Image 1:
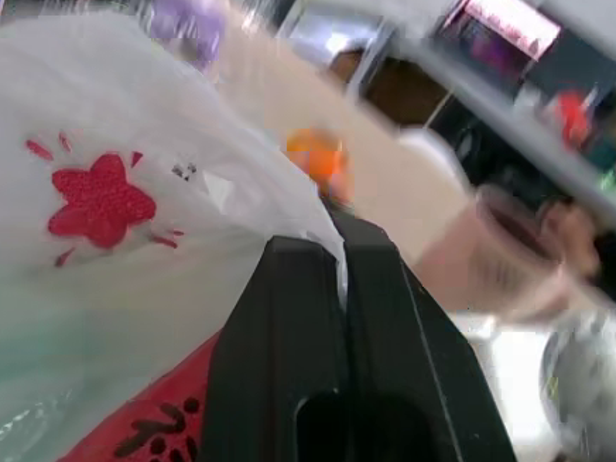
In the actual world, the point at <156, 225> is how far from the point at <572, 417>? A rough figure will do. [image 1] About 23 cm apart.
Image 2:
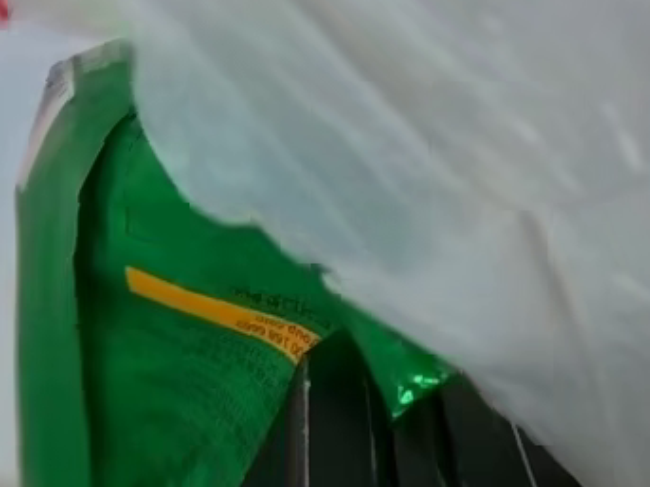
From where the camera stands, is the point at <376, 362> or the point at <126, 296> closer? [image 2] The point at <376, 362> is the nearer one.
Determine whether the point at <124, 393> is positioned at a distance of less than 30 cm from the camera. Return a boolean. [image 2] true
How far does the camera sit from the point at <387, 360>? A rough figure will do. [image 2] 8 cm, roughly.
